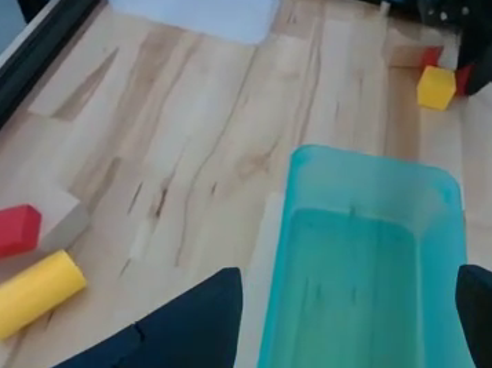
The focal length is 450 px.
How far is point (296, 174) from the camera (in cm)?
33.3
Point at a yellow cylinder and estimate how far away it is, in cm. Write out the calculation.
Location: (44, 285)
Edge pixels: (15, 276), (39, 315)
Apparent size = √((39 − 15)² + (315 − 276)²) = 46 px
Real size ≈ 2.8 cm
Distance = focal length × real size ÷ apparent size = 450 × 2.8 ÷ 46 = 27.4 cm
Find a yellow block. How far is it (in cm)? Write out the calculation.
Location: (436, 87)
Edge pixels: (431, 108), (441, 69)
Apparent size = √((441 − 431)² + (108 − 69)²) = 40 px
Real size ≈ 4.0 cm
Distance = focal length × real size ÷ apparent size = 450 × 4.0 ÷ 40 = 45.0 cm
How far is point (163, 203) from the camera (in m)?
0.355
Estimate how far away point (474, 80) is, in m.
0.459
